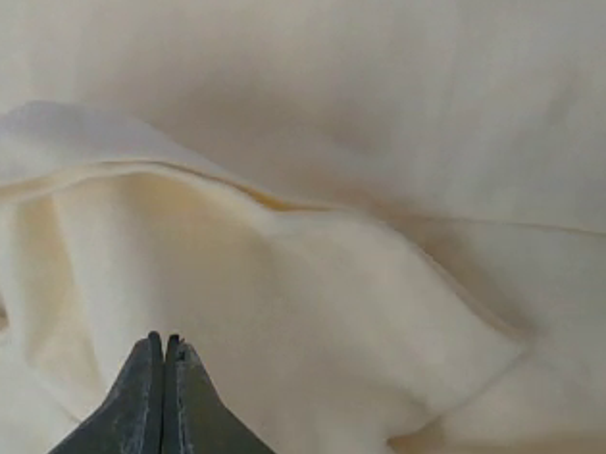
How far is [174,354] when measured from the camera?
0.438 feet

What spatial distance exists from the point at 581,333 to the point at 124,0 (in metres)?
0.175

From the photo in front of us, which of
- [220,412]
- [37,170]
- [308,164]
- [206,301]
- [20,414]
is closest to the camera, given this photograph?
[220,412]

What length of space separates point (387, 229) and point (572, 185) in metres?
0.047

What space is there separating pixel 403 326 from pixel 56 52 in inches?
6.08

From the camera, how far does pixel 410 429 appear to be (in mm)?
217

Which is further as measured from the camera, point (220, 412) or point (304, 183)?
point (304, 183)

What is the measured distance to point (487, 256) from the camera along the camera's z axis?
0.214 m

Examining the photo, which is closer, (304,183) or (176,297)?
(176,297)

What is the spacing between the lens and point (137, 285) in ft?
0.610

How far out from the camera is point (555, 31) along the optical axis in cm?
20.7

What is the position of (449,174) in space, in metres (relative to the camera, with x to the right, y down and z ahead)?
(0.039, -0.014, 0.217)

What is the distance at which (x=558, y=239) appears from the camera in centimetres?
20.8

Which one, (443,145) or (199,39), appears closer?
(443,145)

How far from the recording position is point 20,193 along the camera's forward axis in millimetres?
181

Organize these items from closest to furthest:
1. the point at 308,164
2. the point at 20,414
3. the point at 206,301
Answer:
the point at 206,301
the point at 308,164
the point at 20,414

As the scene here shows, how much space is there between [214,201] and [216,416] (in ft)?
0.316

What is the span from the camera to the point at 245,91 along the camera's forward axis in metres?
0.238

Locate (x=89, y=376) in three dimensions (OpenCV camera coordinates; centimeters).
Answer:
(-6.6, 4.6, 22.4)

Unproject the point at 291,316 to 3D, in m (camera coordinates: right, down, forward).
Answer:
(-0.004, 0.025, 0.212)

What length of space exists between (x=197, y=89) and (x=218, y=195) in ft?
0.221

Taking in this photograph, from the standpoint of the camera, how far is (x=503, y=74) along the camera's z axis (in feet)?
0.695
